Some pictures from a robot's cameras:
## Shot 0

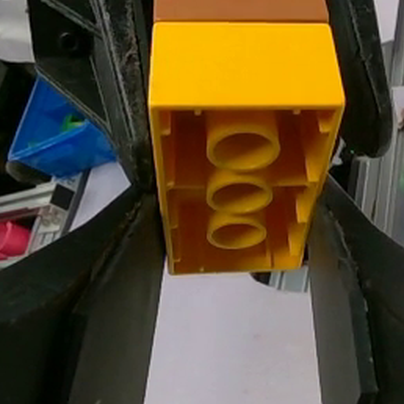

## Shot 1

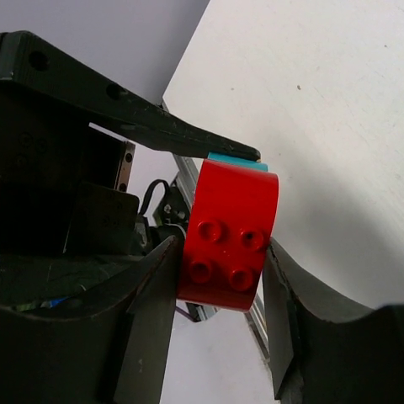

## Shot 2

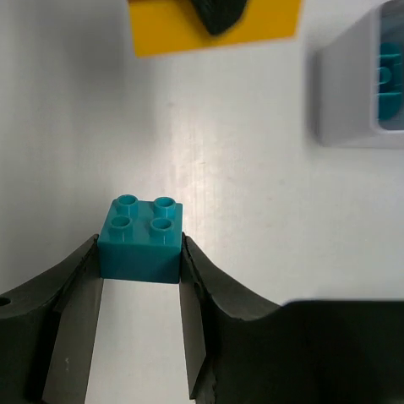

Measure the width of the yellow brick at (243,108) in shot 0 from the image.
0.03 meters.
